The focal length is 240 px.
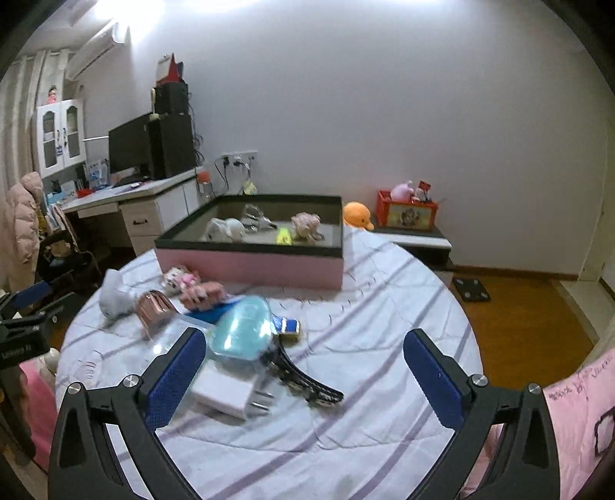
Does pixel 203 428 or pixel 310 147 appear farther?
pixel 310 147

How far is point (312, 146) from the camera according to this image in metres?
1.25

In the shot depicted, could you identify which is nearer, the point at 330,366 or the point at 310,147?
the point at 330,366

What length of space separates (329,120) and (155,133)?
973 millimetres

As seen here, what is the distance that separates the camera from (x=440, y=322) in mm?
233

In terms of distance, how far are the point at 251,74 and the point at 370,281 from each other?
1.41m

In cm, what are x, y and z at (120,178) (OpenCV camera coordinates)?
(-149.2, -70.1, 141.9)

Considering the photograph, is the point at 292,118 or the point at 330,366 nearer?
the point at 330,366

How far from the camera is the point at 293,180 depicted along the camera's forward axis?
1373 millimetres

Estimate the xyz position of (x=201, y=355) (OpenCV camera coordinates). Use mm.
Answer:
(-47, 42, 96)

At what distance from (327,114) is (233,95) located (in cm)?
58.5

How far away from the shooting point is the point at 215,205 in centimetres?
49.0

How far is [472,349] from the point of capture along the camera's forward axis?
19.5 centimetres

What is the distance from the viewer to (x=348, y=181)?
4.369ft

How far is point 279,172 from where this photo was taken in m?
1.36

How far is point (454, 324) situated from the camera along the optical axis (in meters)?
0.23

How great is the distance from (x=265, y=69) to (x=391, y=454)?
1577mm
